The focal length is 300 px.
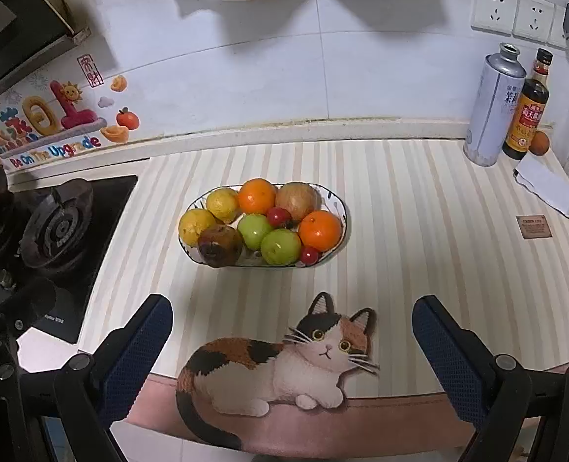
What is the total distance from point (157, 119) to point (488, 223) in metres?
0.690

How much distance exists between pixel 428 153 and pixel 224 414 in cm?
57.4

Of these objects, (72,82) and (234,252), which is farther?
(72,82)

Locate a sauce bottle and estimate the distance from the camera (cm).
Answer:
(528,108), 39.7 cm

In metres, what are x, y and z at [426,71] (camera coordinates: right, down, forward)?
(0.256, -0.285, 0.451)

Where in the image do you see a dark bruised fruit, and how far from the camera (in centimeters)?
(220, 245), 41.2 centimeters

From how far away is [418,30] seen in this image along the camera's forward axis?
0.386m

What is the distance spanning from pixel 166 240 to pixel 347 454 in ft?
1.494

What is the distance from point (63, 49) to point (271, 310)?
0.563 meters

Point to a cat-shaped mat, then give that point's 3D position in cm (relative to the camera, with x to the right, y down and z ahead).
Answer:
(278, 361), at (-0.9, 17.7, 38.4)

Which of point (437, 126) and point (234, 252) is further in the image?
point (437, 126)

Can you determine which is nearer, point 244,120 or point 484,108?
point 484,108

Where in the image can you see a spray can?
(493, 108)

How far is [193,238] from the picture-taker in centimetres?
45.7

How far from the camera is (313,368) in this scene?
1.220 ft

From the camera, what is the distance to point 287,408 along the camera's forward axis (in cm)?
34.6

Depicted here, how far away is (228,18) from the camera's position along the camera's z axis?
0.403m

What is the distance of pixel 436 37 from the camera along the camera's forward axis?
1.277 ft

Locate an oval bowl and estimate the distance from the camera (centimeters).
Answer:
(340, 211), 47.2 centimeters

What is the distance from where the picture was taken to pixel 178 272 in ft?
1.600

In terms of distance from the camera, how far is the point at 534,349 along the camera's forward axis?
0.308 m

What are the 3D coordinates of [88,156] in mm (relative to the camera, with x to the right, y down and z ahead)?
(-536, -195, 685)
